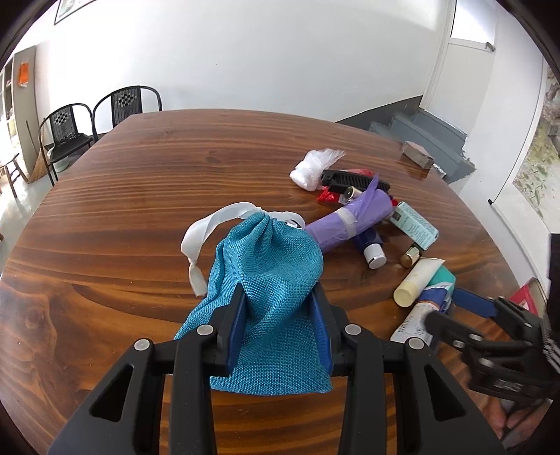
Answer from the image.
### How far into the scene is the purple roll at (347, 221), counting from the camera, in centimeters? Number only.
20.1

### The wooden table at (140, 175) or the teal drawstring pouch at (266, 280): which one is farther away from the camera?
wooden table

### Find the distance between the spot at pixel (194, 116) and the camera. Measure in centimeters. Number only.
47.9

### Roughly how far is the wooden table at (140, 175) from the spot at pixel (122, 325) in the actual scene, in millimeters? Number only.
226

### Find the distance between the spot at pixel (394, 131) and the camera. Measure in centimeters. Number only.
161.0

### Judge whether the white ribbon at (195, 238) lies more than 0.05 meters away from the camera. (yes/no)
Yes

